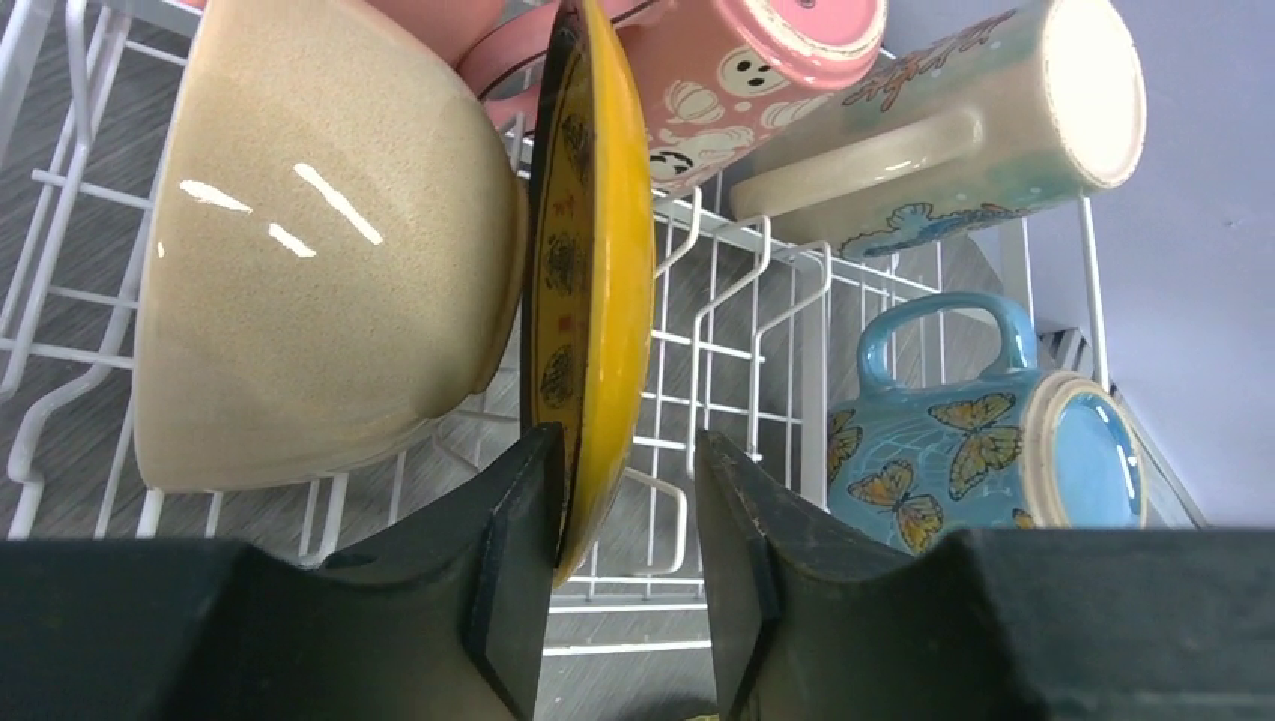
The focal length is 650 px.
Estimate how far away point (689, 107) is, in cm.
21.6
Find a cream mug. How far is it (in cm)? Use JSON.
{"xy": [990, 128], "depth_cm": 23.3}
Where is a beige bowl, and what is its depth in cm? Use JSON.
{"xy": [334, 277], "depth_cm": 11.0}
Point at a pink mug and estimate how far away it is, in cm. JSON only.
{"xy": [741, 63], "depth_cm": 19.4}
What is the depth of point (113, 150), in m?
0.214
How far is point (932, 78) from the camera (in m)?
0.251
